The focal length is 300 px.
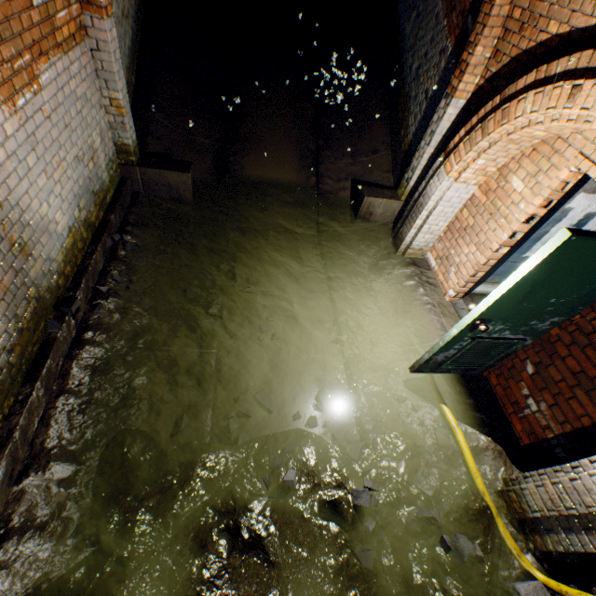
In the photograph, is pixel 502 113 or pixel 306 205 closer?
pixel 502 113

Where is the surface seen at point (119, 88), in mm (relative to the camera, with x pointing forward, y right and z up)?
(3486, -2086, 2457)

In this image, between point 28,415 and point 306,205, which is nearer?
point 28,415

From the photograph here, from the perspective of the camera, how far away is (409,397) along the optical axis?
11.9ft

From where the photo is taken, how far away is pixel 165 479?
250 centimetres

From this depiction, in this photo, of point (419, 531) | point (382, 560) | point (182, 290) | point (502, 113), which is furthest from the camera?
point (182, 290)

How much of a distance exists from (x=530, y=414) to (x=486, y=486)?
0.87 meters

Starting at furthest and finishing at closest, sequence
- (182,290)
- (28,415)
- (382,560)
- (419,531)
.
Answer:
(182,290) > (419,531) > (382,560) > (28,415)

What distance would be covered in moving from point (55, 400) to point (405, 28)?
311 inches

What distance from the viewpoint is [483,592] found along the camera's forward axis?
249 cm

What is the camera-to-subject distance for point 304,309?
14.3ft

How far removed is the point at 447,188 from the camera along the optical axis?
3.93 m

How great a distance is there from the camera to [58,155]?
8.94 ft

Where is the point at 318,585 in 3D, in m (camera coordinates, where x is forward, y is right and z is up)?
(2.32, 0.16, -2.24)

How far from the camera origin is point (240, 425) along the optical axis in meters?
3.22

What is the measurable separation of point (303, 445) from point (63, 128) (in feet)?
12.4

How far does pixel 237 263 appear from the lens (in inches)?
181

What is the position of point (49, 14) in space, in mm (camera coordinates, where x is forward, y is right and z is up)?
(2461, -2049, 2342)

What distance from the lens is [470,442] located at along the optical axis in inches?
127

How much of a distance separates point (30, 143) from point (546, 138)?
4.71m

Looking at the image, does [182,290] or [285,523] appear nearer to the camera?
[285,523]

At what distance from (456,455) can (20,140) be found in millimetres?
4845

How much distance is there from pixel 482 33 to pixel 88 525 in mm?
6199
